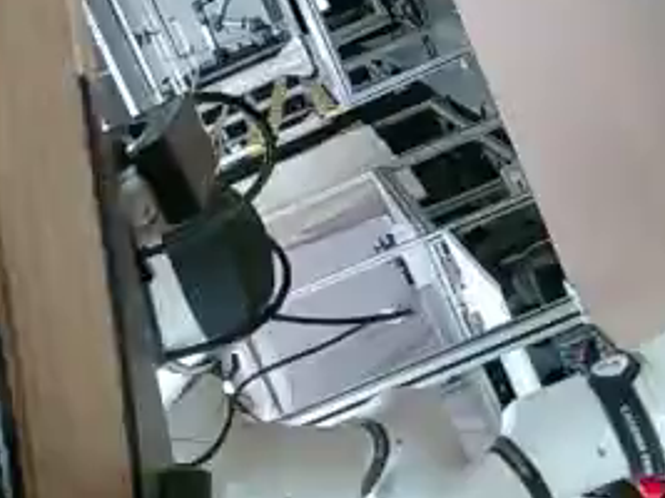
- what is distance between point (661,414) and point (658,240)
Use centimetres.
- 22.1 centimetres.
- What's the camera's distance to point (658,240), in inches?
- 45.4 inches.
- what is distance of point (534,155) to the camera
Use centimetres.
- 156.1 centimetres.
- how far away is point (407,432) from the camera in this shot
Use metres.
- 1.037 metres.
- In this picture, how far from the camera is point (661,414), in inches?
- 40.3 inches.
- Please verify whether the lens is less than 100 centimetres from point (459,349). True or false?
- False.
